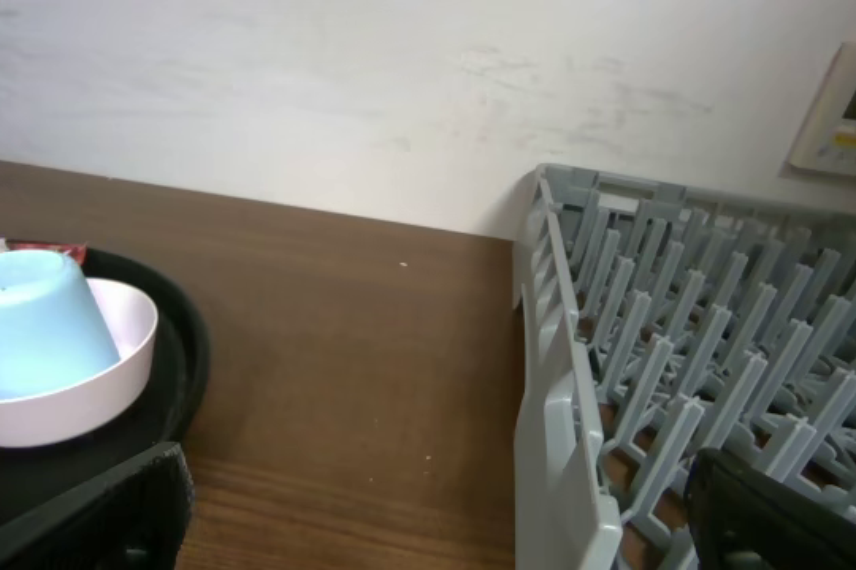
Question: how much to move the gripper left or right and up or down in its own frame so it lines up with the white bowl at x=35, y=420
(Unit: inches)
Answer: 8.1 in left; 4.1 in down

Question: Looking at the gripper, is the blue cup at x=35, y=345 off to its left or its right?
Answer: left

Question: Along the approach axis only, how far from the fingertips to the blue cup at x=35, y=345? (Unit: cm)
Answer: 15.2 cm

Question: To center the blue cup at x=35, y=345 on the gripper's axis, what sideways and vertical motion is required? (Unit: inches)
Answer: 8.1 in left; 2.6 in down

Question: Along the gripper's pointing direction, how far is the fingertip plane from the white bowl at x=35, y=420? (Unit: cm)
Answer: 13.8 cm

